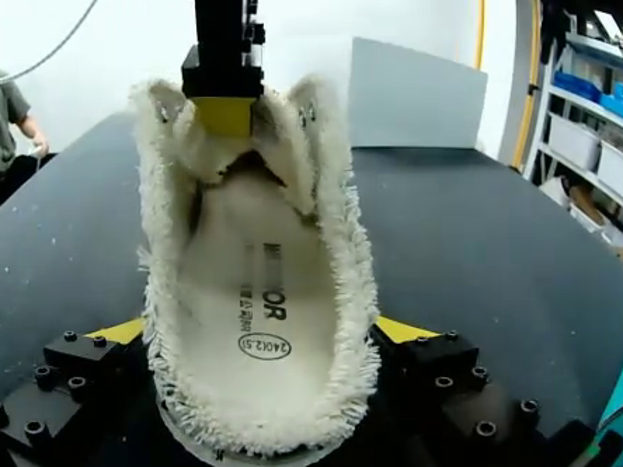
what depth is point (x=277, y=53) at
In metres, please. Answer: Somewhere near 0.497 metres.
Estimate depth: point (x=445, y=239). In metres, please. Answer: Maybe 0.206 metres.
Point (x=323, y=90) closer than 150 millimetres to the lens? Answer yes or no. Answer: Yes.
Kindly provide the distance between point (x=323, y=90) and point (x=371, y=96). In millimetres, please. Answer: Around 265 millimetres.
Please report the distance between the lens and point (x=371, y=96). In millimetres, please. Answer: 337 millimetres or so.
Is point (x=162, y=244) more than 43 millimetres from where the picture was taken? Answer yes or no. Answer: Yes.
